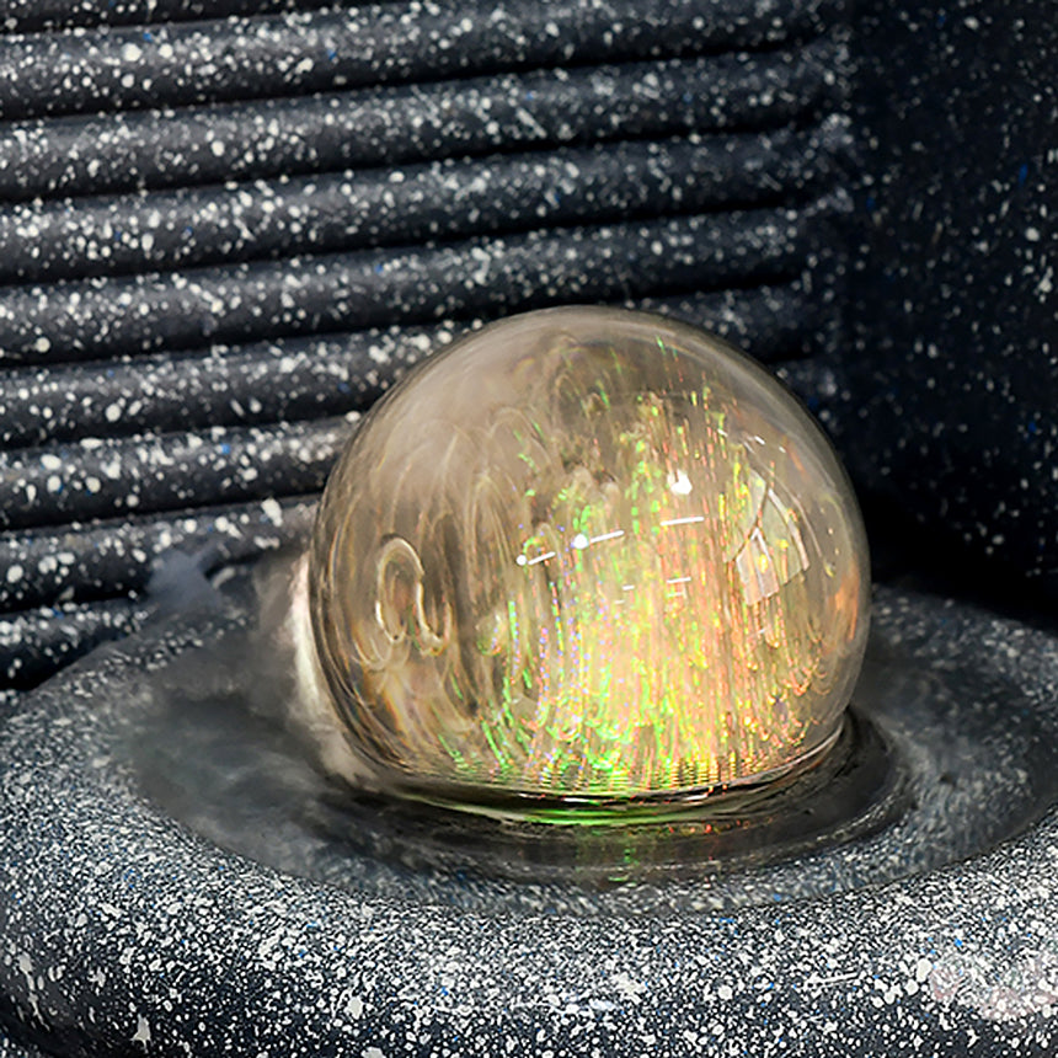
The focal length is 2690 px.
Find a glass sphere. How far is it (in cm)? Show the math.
Location: (589, 568)
Opposite edges: (309, 588), (865, 554)
Apparent span = sqrt((865 - 309)^2 + (588 - 554)^2) = 557 px
Physical span: about 10.0 cm
Depth = focal length * physical span / apparent span = 2690 * 10.0 / 557 = 48.3 cm
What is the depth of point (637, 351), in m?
0.49
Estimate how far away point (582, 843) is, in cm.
48.6
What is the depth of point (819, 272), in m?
0.63
